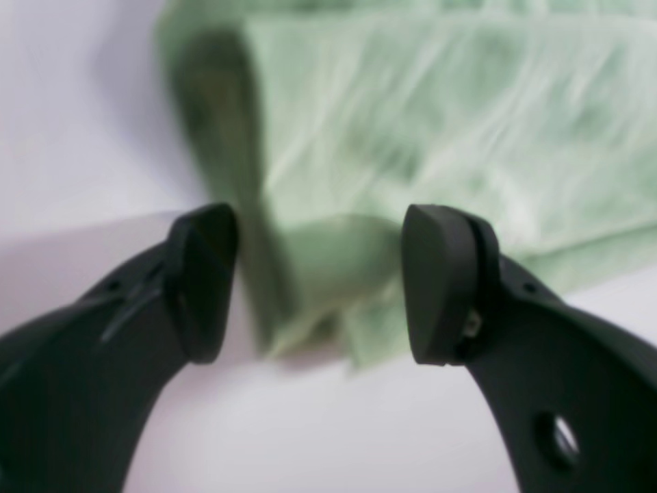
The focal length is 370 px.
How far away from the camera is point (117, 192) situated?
10.4 centimetres

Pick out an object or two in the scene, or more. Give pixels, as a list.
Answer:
- shirt (486, 130)

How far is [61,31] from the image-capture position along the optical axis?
0.10 meters

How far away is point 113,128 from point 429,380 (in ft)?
0.43

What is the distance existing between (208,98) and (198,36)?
1.8cm

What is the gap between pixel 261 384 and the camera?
11.8 cm

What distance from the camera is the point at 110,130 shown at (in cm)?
10.3

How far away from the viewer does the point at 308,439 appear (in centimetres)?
12.3

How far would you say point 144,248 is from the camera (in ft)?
0.35

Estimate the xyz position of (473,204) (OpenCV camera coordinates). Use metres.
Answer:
(0.048, -0.014, 0.124)

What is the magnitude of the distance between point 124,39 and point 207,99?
0.088 feet

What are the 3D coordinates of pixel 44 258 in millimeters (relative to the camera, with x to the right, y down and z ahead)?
(-77, 3, 100)

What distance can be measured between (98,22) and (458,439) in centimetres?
17.8

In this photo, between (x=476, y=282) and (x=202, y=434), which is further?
(x=202, y=434)

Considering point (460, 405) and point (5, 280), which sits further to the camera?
point (460, 405)

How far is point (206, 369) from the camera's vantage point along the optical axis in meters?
0.11

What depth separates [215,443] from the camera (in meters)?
0.12
